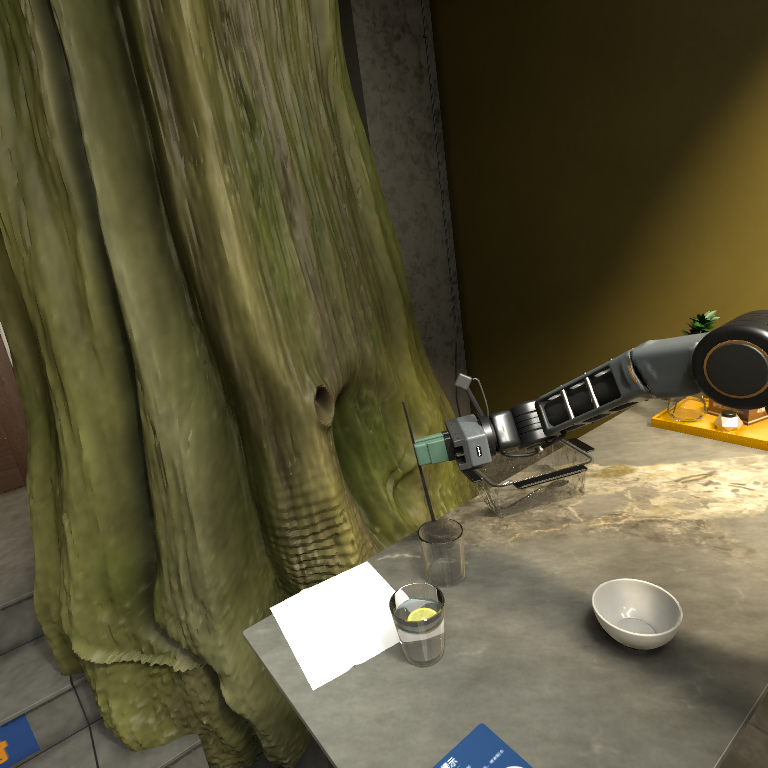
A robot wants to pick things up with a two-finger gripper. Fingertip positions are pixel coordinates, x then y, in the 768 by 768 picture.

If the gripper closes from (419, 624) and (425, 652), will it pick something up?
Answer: Yes

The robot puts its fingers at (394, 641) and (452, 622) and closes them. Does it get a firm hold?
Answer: Yes

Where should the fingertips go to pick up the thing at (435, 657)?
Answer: [[391, 637], [452, 626]]

